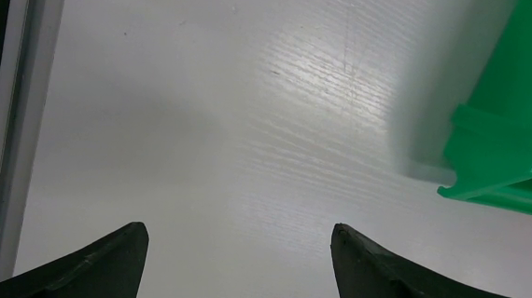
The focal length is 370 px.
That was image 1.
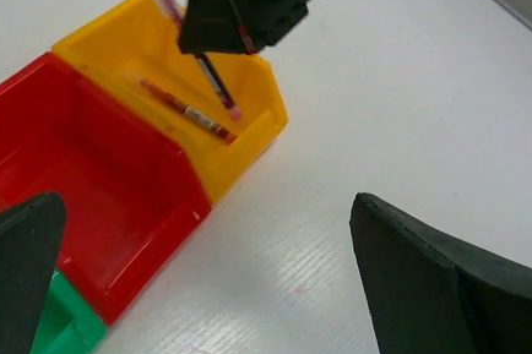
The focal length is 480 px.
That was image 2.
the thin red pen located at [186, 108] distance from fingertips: 32 cm.
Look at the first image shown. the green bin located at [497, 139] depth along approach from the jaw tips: 9 cm.
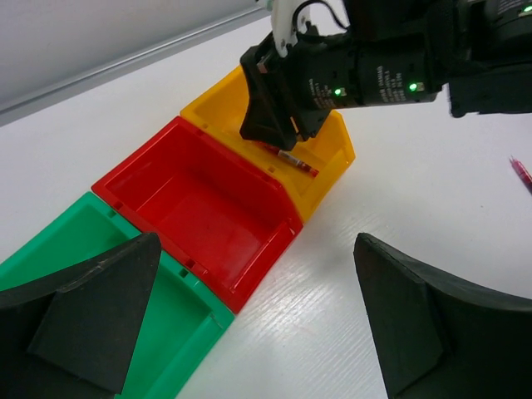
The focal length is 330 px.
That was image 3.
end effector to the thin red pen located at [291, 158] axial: 23 cm.
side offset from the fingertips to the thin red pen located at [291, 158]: 4 cm right.
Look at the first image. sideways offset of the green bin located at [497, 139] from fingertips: 16 cm right.
